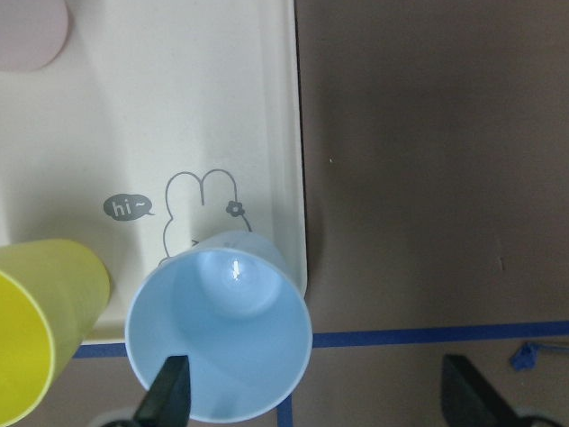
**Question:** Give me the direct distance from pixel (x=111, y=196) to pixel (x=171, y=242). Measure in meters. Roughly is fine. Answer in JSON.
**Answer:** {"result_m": 0.04}

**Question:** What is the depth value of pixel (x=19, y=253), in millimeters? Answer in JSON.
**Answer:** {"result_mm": 193}

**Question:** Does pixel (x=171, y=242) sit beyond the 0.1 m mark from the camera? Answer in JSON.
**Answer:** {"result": true}

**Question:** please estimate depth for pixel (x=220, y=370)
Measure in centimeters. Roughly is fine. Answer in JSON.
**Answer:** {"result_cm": 21}

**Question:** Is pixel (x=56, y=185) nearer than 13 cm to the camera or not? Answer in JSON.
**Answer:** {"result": false}

